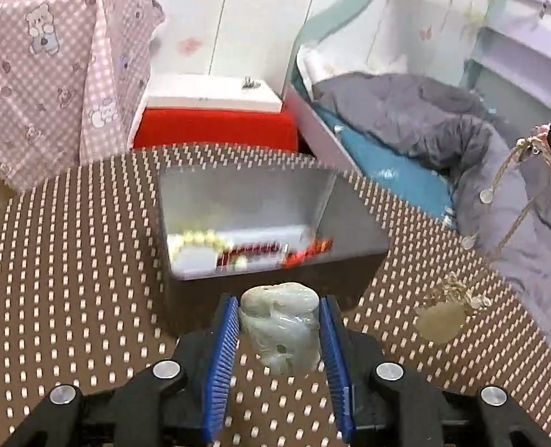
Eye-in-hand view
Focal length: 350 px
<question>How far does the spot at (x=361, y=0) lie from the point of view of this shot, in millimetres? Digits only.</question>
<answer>1397</answer>
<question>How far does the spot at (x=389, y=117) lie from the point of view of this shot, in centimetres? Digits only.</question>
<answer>120.5</answer>
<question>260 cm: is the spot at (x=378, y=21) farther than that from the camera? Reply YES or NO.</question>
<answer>NO.</answer>
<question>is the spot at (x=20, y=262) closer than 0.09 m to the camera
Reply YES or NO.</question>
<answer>NO.</answer>
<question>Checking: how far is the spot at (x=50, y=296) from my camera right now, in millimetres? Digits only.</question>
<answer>208</answer>
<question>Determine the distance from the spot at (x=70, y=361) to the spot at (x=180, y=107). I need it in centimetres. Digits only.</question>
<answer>124.5</answer>
